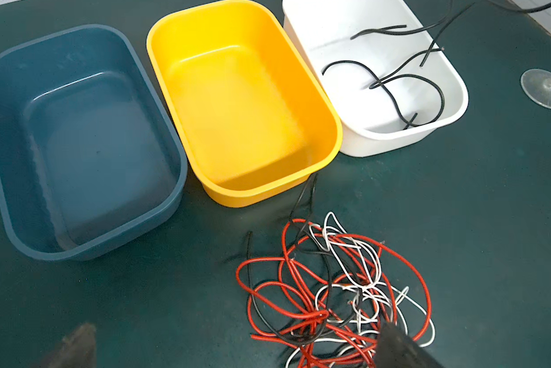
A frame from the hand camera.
Prompt: What forward distance along the tool axis separates the fingertips from the yellow bin at (258, 124)? Reply in plain English.
Response: Along the tool axis, the yellow bin at (258, 124) sits beyond the tool tip by 303 millimetres.

Prompt: Depth to the blue bin at (86, 154), please. Reply in plain English.
Response: Seen from the camera, the blue bin at (86, 154) lies at a depth of 351 millimetres.

Prompt: How far is the yellow bin at (258, 124) displaced sideways from the gripper fingers? Reply in plain English.
Response: The lateral move that lines the hand up with the yellow bin at (258, 124) is 30 millimetres to the right.

Prompt: Could you tell me how far to the left or right the blue bin at (86, 154) is from the fingers? Reply in plain English.
Response: Measured sideways from the fingers, the position of the blue bin at (86, 154) is 174 millimetres to the left.

